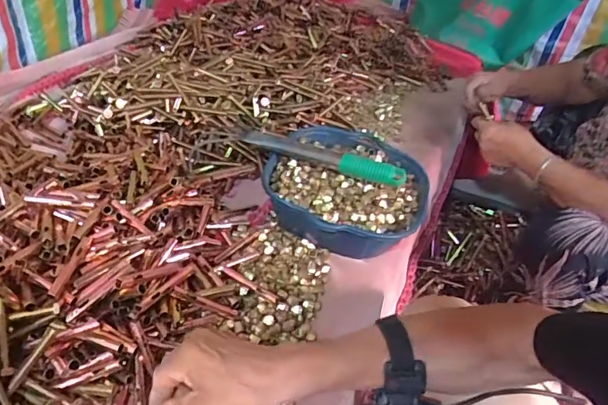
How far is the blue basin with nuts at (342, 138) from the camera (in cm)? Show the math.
Endpoints: (261, 184), (430, 184)
Physical span ≈ 25.3 cm
Span in pixels = 430 − 261 = 169 px
Focal length ≈ 460 px
Depth = focal length × physical span / span in pixels = 460 × 25.3 / 169 = 68.9 cm
